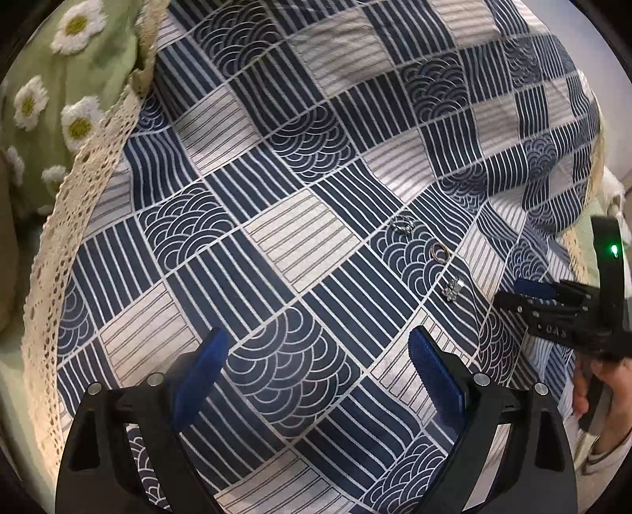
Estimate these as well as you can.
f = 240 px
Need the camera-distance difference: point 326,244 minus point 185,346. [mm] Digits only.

59

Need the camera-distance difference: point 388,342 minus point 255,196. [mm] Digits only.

-35

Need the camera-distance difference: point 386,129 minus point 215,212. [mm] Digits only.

30

